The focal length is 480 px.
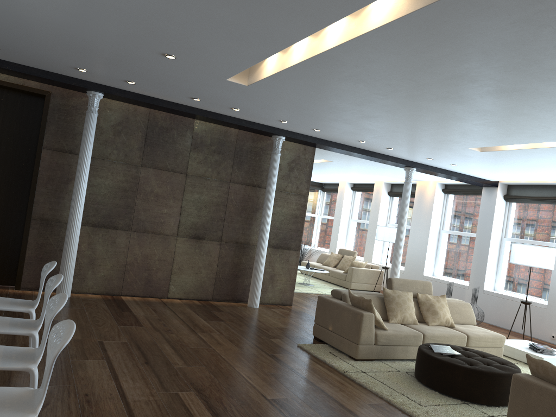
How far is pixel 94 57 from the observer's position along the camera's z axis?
5380 mm

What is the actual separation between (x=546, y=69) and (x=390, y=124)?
2.72m

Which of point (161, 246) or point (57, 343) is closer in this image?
point (57, 343)

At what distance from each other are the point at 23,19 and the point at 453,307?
6.47 m

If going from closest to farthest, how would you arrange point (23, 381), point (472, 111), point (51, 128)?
1. point (23, 381)
2. point (472, 111)
3. point (51, 128)

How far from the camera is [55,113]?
6799mm

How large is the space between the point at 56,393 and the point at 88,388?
24 centimetres

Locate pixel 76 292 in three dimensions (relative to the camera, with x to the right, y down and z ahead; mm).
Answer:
(-2942, 1235, 7041)

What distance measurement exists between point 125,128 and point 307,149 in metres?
3.17

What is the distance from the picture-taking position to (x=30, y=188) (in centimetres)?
691

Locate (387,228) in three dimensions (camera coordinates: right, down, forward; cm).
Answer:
(263, 48, 1155)

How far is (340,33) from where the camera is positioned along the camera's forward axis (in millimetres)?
3915

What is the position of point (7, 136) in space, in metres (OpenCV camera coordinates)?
(-3.79, -1.02, 6.75)

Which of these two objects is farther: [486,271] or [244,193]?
[486,271]

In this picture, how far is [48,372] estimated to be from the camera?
2.35 meters

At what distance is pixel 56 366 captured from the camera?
13.4 ft

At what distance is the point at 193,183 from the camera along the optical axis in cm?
775

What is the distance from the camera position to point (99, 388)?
378 centimetres

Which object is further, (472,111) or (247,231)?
(247,231)

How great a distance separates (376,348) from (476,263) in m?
5.83

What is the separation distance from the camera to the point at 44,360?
421 cm

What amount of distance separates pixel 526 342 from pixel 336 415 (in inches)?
197

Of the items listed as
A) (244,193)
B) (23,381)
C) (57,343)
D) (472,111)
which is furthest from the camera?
(244,193)
